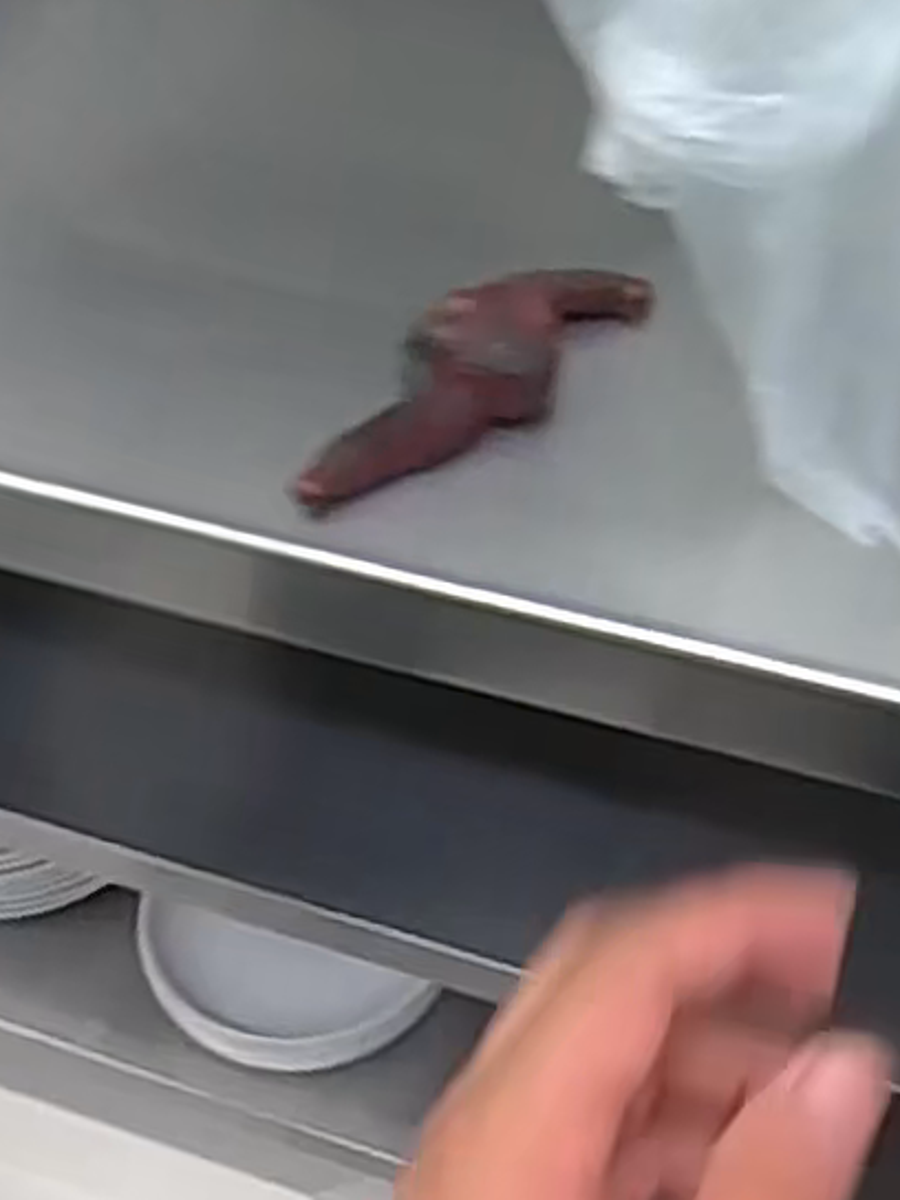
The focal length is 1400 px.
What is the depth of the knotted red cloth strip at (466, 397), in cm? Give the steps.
Opposite edges: (299, 472), (650, 314)
Actual size ≈ 11.7 cm
Apparent size = √((650 - 299)² + (472 - 314)²) = 385 px
Distance = focal length × actual size / apparent size = 1400 × 11.7 / 385 = 42.5 cm
